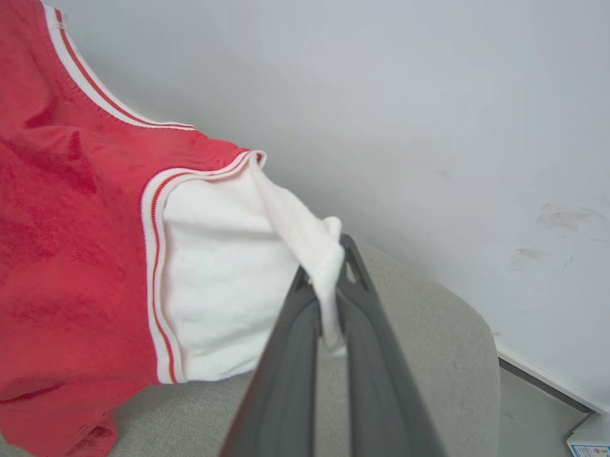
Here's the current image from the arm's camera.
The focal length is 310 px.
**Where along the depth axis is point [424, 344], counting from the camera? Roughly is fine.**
39 cm

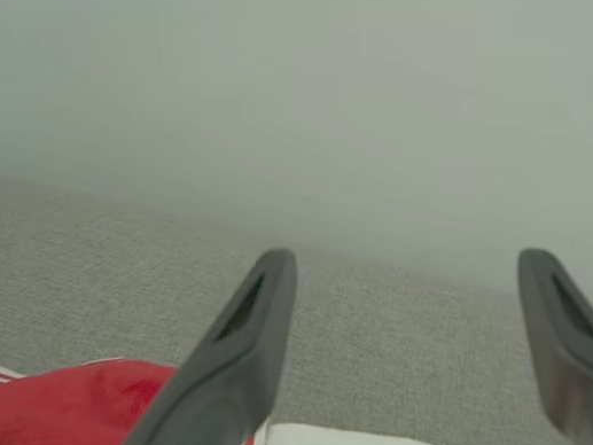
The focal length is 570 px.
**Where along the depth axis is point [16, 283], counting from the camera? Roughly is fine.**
34 cm

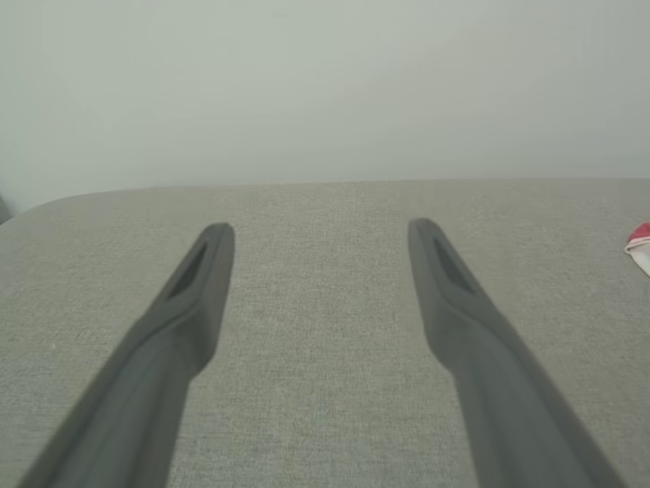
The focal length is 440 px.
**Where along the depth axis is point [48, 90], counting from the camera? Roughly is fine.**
67 cm

